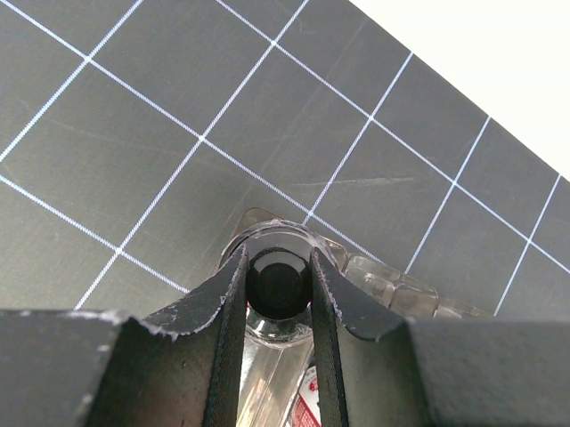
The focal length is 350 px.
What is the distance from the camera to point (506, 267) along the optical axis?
0.345m

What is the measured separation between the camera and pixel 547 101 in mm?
324

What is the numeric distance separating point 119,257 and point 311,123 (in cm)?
19.1

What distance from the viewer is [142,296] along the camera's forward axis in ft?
0.861

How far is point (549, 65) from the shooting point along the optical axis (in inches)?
11.67

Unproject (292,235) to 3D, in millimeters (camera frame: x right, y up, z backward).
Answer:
(3, -11, -167)

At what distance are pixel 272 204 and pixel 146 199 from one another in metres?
0.100

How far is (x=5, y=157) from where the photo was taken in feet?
0.813

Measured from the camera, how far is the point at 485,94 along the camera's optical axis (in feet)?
1.147

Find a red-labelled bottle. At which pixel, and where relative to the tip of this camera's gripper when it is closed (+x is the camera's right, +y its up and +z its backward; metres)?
(307,401), offset (0.017, -0.105, -0.077)

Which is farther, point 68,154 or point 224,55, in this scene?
point 224,55

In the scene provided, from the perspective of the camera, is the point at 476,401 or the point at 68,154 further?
the point at 68,154

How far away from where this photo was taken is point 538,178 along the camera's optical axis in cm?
36.3

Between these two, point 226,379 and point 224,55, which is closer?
point 226,379

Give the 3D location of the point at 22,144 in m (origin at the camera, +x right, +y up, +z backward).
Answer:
(-0.192, 0.050, -0.251)

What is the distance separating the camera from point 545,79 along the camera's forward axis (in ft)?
1.012

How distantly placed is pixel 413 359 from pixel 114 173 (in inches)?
10.83

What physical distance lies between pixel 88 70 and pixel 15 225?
5.00 inches
